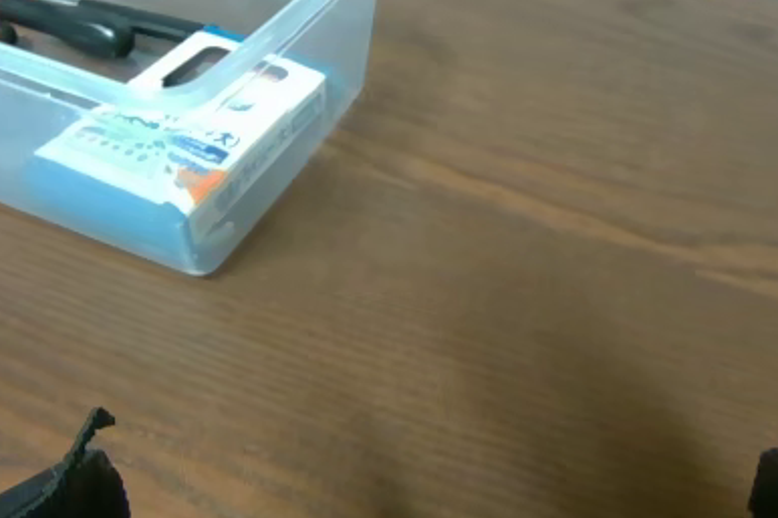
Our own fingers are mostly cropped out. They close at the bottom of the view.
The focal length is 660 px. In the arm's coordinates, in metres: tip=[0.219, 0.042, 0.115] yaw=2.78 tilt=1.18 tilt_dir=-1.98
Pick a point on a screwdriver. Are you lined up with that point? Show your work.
Screwdriver: at (89, 29)
Where the gripper would land, going straight down: below the image
Offset right in the image ≈ -0.178 m
Offset up in the image ≈ 0.292 m
Image right, in the arm's axes = (cos(yaw), sin(yaw)) = (cos(2.78), sin(2.78)) = (-0.935, 0.354)
Image up, in the arm's axes = (-sin(yaw), cos(yaw)) = (-0.354, -0.935)
Move = offset right × image right + offset up × image up = -0.178 × (-0.935, 0.354) + 0.292 × (-0.354, -0.935) = (0.063, -0.336) m
Goal = tip + move = (0.219, 0.042) + (0.063, -0.336) = (0.282, -0.294) m
Distance to move = √(0.063² + (-0.336)²) = 0.342 m
Lined up (within 0.02 m)? 0.342 ≥ 0.02, so no
